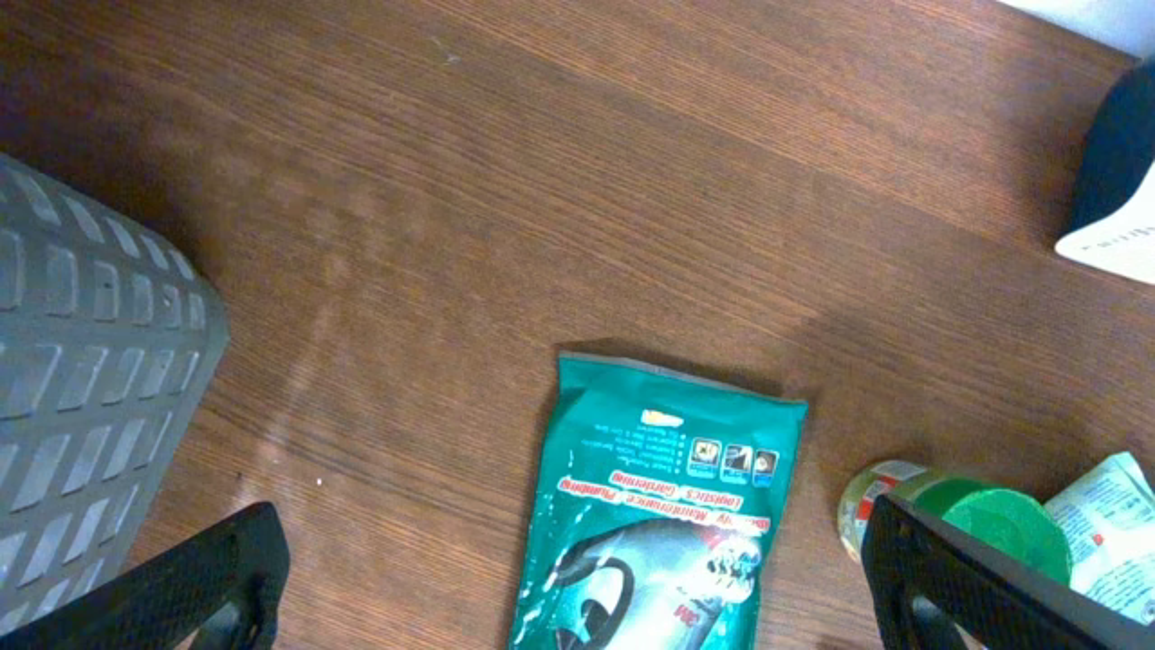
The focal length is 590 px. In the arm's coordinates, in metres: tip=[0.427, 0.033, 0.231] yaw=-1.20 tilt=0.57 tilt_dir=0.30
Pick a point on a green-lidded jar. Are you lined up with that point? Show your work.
Green-lidded jar: pixel (984, 508)
Going straight down, the gripper lands at: (556, 432)
Gap right in the picture ≈ 0.191 m
Gap up in the picture ≈ -0.027 m
Picture right, in the arm's axes = (cos(yaw), sin(yaw)) = (cos(-1.20), sin(-1.20)) = (0.362, -0.932)
Picture up, in the arm's axes = (-sin(yaw), cos(yaw)) = (0.932, 0.362)
Move = gap right × picture right + gap up × picture up = 0.191 × (0.362, -0.932) + (-0.027) × (0.932, 0.362) = (0.044, -0.188) m
Target = tip + move = (0.427, 0.033) + (0.044, -0.188) = (0.471, -0.155) m
Distance to move = √(0.044² + (-0.188)²) = 0.193 m
Lined up (within 0.02 m)? 0.193 ≥ 0.02, so no
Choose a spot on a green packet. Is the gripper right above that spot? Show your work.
Green packet: pixel (672, 445)
Going straight down, the gripper lands at: (556, 432)
Gap right in the picture ≈ 0.062 m
Gap up in the picture ≈ -0.005 m
Picture right, in the arm's axes = (cos(yaw), sin(yaw)) = (cos(-1.20), sin(-1.20)) = (0.362, -0.932)
Picture up, in the arm's axes = (-sin(yaw), cos(yaw)) = (0.932, 0.362)
Move = gap right × picture right + gap up × picture up = 0.062 × (0.362, -0.932) + (-0.005) × (0.932, 0.362) = (0.018, -0.060) m
Target = tip + move = (0.427, 0.033) + (0.018, -0.060) = (0.445, -0.027) m
Distance to move = √(0.018² + (-0.060)²) = 0.063 m
Lined up (within 0.02 m)? 0.063 ≥ 0.02, so no
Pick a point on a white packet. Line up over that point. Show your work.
White packet: pixel (1101, 511)
Going straight down, the gripper lands at: (556, 432)
Gap right in the picture ≈ 0.299 m
Gap up in the picture ≈ -0.040 m
Picture right, in the arm's axes = (cos(yaw), sin(yaw)) = (cos(-1.20), sin(-1.20)) = (0.362, -0.932)
Picture up, in the arm's axes = (-sin(yaw), cos(yaw)) = (0.932, 0.362)
Move = gap right × picture right + gap up × picture up = 0.299 × (0.362, -0.932) + (-0.040) × (0.932, 0.362) = (0.071, -0.293) m
Target = tip + move = (0.427, 0.033) + (0.071, -0.293) = (0.498, -0.260) m
Distance to move = √(0.071² + (-0.293)²) = 0.301 m
Lined up already (within 0.02 m)? 0.301 ≥ 0.02, so no
